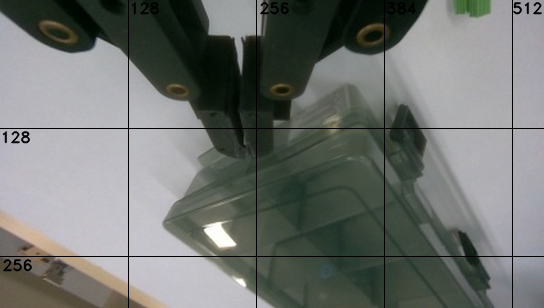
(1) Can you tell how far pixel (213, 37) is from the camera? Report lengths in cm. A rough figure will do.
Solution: Approximately 8 centimeters.
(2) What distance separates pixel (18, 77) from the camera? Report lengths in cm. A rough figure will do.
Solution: Maybe 17 centimeters.
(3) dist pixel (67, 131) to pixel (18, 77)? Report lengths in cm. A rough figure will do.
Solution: Somewhere around 4 centimeters.
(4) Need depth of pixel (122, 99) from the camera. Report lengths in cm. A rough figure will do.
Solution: Looks like 17 centimeters.
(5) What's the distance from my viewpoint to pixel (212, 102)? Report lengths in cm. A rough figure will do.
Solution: Roughly 7 centimeters.
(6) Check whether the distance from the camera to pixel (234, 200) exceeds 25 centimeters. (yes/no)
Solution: no
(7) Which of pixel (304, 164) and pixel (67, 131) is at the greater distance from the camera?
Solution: Pixel (67, 131) lies farther out.
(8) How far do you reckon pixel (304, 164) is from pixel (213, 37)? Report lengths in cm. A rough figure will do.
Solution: Looks like 7 centimeters.
